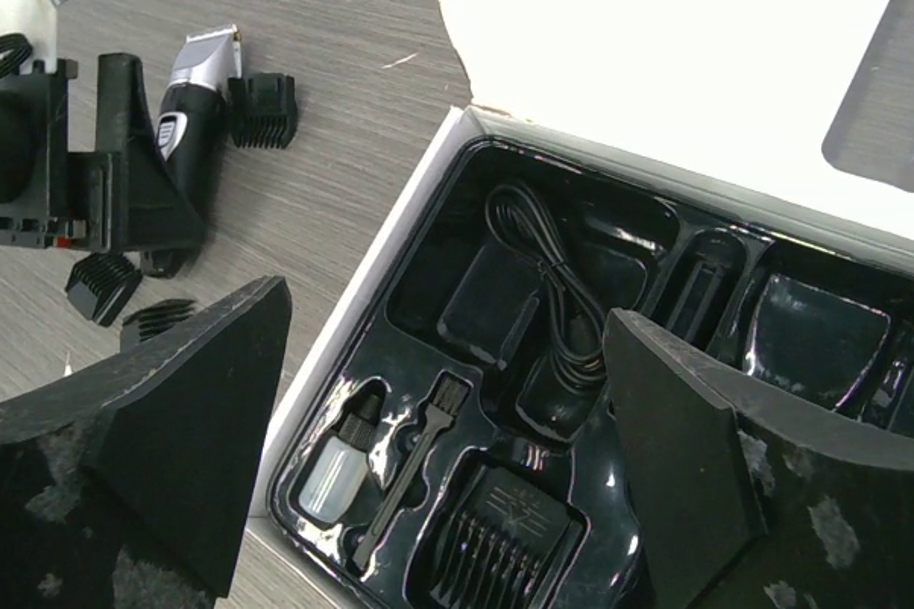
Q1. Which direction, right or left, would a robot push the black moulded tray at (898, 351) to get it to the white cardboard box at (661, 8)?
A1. left

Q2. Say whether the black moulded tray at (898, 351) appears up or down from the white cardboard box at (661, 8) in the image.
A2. down

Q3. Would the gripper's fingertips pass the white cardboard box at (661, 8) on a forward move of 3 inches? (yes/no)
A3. no

